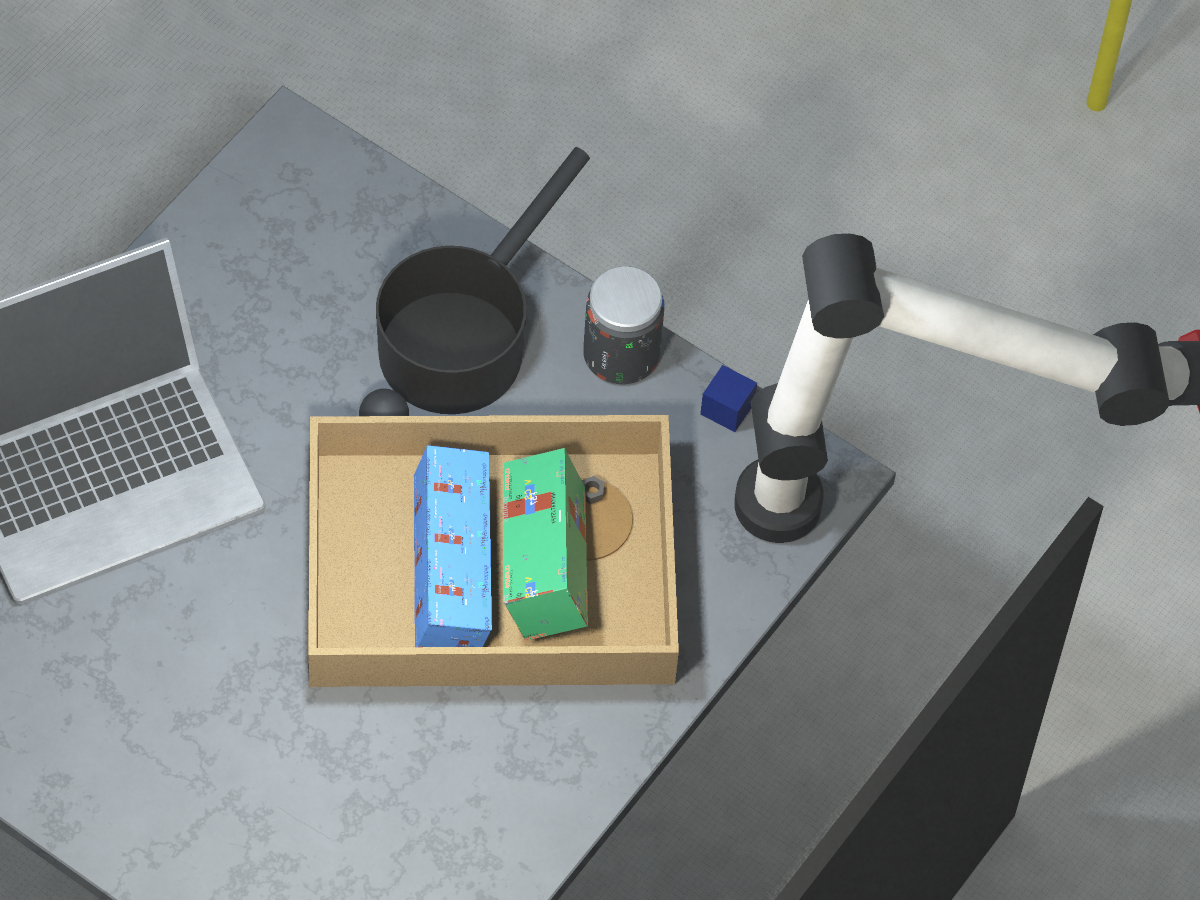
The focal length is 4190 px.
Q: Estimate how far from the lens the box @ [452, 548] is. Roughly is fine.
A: The box @ [452, 548] sits about 15 feet away.
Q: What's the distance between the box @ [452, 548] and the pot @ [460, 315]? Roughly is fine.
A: Just about 1 foot.
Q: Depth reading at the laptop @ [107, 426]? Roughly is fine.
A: Looks like 15 feet.
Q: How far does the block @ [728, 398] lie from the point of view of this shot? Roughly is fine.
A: Close to 16 feet.
